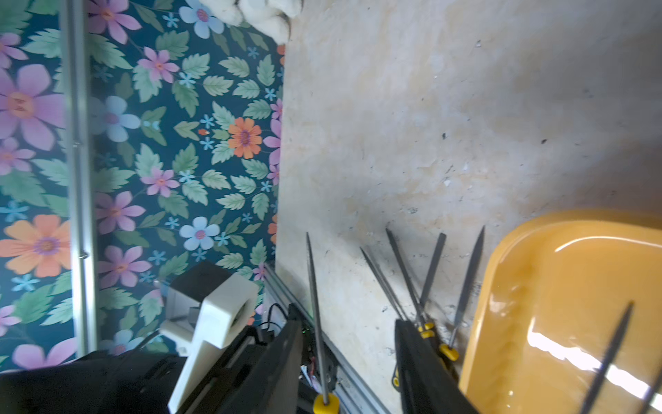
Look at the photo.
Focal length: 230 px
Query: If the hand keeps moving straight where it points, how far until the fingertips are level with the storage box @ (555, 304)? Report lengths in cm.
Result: 6.2 cm
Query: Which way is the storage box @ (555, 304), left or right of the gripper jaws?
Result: right
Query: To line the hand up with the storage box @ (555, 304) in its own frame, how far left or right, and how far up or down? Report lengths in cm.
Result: right 16.0 cm / down 5.4 cm
